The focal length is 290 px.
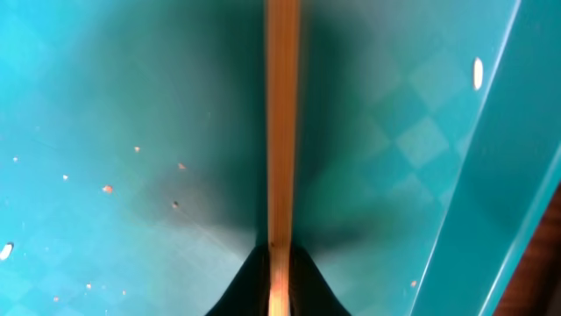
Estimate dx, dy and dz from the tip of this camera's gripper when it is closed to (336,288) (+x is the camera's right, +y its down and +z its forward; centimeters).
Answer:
(2.1, 1.3, 0.9)

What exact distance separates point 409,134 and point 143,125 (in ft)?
0.252

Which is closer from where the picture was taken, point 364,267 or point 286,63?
point 286,63

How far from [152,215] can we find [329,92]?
67 mm

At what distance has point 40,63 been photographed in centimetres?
7.3

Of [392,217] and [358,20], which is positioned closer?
[358,20]

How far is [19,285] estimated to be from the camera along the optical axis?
0.330 feet

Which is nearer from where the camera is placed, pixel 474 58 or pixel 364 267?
pixel 474 58

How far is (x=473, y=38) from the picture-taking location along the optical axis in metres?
0.073

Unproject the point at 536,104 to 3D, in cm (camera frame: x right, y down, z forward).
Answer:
(6.2, -1.3, 6.8)

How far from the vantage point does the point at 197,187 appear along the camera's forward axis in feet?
0.289

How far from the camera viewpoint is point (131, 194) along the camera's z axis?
8.9 cm

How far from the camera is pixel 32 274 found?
9.9cm

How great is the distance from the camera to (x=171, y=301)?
0.106 m

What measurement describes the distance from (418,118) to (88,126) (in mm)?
94

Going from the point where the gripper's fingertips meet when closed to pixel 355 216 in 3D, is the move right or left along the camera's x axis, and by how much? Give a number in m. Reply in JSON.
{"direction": "right", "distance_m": 0.025}

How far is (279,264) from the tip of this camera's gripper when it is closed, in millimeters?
1

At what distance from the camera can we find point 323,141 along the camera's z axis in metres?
0.081

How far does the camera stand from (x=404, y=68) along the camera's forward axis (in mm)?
76

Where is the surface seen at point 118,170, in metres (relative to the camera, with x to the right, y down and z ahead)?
(-0.048, 0.004, 0.086)

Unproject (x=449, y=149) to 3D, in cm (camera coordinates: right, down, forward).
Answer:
(5.1, -0.2, 8.4)

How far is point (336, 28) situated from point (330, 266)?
0.249 ft

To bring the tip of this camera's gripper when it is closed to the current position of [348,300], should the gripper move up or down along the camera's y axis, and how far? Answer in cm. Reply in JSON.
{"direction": "down", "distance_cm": 1.9}

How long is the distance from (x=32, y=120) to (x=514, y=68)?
130mm

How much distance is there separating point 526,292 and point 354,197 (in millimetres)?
76
